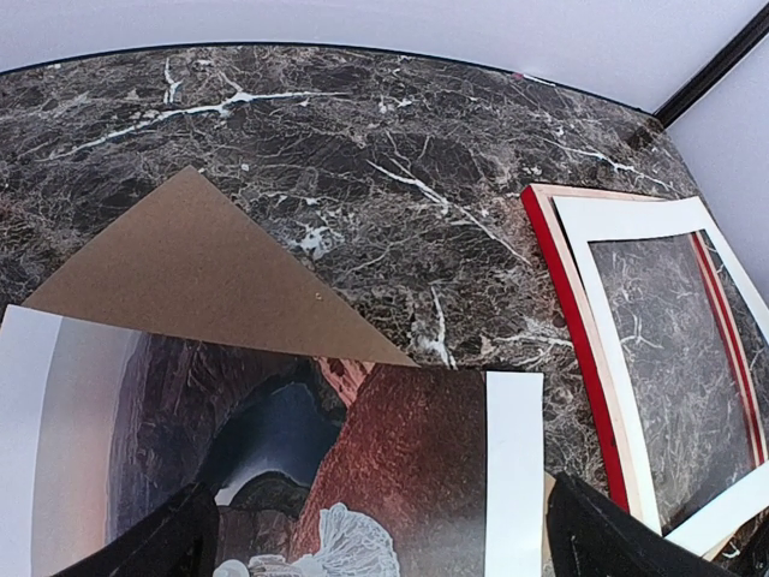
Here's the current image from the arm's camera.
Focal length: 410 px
[request] How much more forward travel do the fingers need to be level with the plain brown backing board located at (183, 267)? No need to be exact.
[reply] About 7 inches.
[request] How far to the left or right of where the gripper is pointing is the plain brown backing board located at (183, 267)? No need to be exact.
[reply] 5 inches left.
